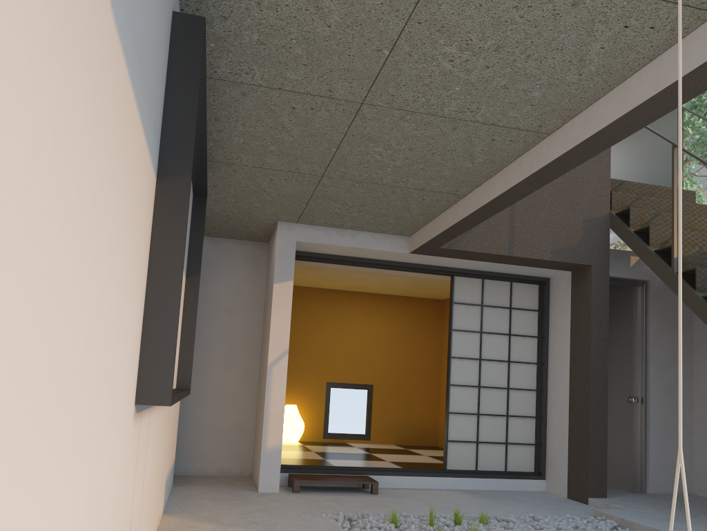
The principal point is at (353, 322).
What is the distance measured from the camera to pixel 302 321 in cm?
821

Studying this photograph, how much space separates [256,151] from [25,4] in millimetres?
3000

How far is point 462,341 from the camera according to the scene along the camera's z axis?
19.1 feet

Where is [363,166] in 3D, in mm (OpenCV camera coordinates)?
(61, -947, 3698)

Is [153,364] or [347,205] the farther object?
[347,205]

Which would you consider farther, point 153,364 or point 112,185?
point 153,364

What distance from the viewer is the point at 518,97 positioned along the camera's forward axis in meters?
2.74

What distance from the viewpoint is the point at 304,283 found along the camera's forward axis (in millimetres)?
7996

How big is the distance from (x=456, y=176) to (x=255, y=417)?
9.85ft

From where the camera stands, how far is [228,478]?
5388 mm

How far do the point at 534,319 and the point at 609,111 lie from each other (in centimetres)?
355

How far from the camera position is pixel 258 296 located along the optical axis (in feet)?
18.9

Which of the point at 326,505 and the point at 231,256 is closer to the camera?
the point at 326,505

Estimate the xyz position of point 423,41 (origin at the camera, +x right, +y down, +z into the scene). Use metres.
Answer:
(0.27, -1.08, 2.35)

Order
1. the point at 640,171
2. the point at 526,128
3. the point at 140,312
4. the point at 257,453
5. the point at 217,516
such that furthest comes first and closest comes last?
the point at 640,171, the point at 257,453, the point at 217,516, the point at 526,128, the point at 140,312

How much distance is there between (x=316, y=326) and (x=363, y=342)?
685 millimetres

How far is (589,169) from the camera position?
5401 millimetres

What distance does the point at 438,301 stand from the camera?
868 centimetres

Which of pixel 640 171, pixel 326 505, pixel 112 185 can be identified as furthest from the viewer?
pixel 640 171

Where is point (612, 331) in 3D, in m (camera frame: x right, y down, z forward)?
(2.45, 0.08, 5.78)

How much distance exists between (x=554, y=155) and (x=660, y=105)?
2.14ft

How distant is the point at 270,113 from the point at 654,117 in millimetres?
1758

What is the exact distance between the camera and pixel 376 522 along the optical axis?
3911 millimetres
